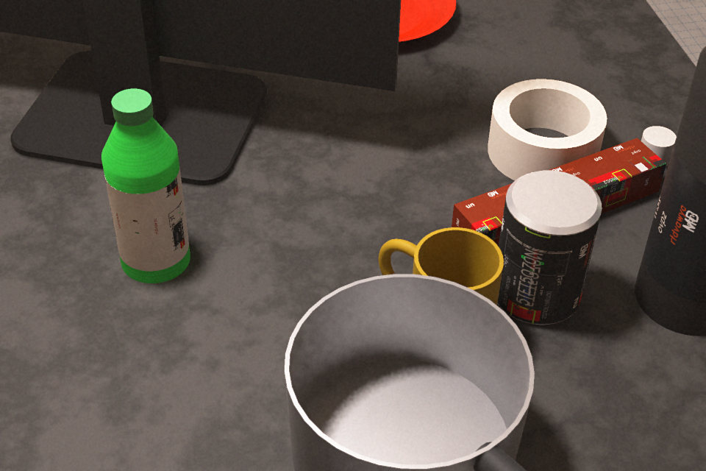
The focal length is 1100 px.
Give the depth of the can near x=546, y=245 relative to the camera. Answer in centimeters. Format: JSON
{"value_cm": 83.5}
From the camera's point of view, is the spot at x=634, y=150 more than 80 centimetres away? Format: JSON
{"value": true}
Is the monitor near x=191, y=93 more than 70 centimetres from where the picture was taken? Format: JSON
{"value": true}
